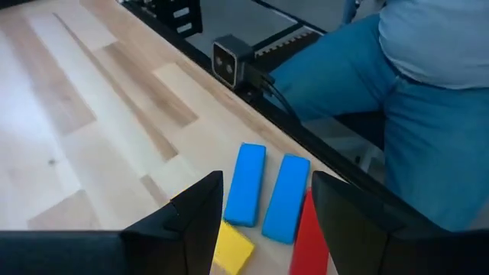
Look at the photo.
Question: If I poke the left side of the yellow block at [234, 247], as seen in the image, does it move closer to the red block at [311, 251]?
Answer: yes

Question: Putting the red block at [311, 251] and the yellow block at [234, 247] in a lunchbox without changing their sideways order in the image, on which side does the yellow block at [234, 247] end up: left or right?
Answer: left

